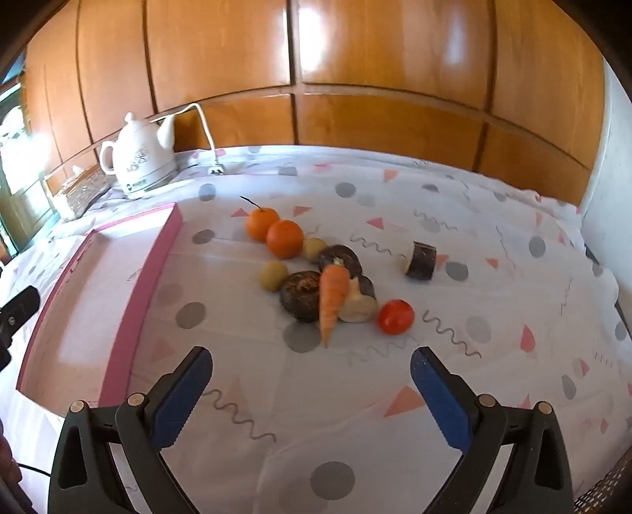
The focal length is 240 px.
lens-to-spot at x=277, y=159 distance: 45.5 centimetres
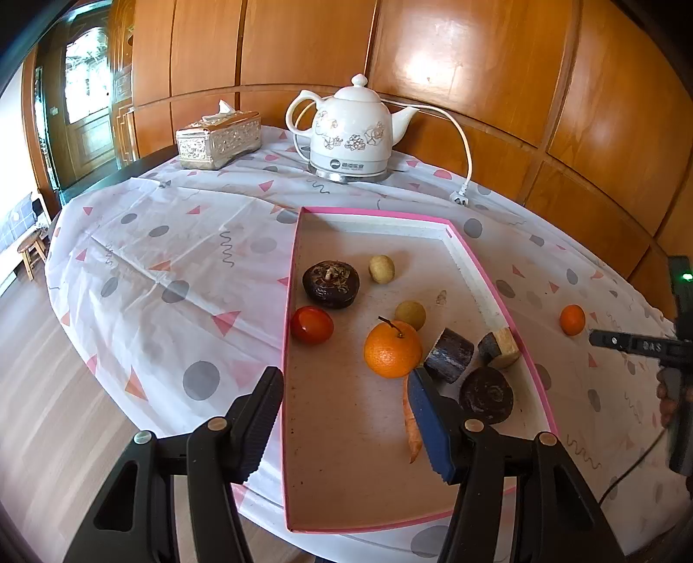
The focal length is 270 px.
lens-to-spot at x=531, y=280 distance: 31.1 centimetres
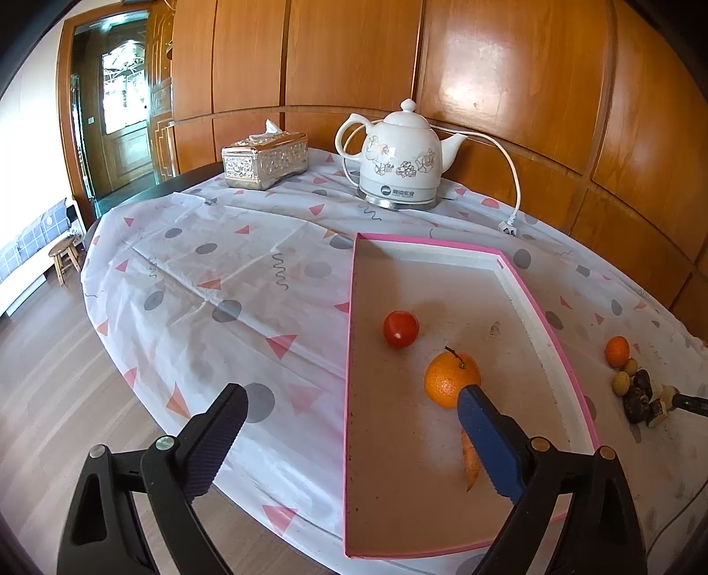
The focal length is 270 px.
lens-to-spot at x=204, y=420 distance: 7.7 centimetres
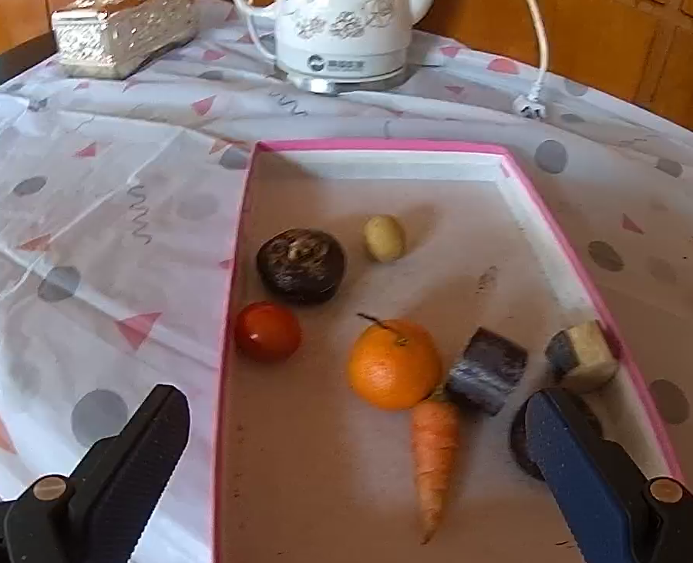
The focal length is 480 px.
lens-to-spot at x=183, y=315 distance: 24.3 centimetres
